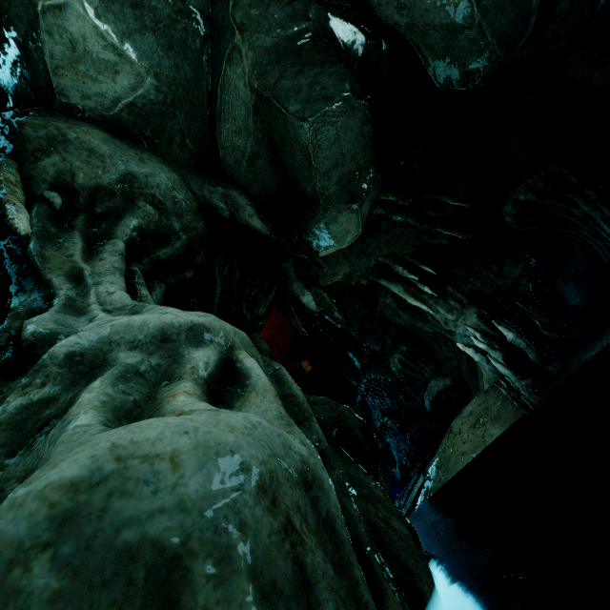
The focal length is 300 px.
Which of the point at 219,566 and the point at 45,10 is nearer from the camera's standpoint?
the point at 219,566

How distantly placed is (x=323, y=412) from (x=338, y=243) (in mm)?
3944

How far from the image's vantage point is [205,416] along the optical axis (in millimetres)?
1070

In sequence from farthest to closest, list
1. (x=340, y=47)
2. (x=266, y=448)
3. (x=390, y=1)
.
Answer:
(x=340, y=47) > (x=390, y=1) > (x=266, y=448)

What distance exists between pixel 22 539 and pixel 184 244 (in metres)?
3.41

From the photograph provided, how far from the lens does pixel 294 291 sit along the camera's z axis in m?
5.05

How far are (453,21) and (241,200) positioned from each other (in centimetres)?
329

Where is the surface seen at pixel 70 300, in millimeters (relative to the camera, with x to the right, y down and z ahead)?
(-1726, -32, 2240)

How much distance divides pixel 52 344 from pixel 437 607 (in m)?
2.48

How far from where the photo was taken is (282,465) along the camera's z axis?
3.58 feet

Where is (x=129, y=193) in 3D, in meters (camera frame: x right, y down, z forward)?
(-1.89, -1.20, 3.28)

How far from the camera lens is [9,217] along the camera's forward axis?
210cm

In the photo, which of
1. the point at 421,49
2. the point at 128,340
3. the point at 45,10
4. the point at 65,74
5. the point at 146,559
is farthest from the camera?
the point at 421,49

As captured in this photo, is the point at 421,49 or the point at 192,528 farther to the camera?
the point at 421,49

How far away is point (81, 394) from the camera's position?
1272 millimetres

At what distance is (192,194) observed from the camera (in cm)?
382

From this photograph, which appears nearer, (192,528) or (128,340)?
(192,528)

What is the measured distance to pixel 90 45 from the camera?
118 inches

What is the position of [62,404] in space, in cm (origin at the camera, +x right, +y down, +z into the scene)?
(-103, 42, 130)

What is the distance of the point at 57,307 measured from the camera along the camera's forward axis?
2.06 m

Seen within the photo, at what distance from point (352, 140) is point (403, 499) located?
11235 mm

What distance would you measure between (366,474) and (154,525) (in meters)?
2.49

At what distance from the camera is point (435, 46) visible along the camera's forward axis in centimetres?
413
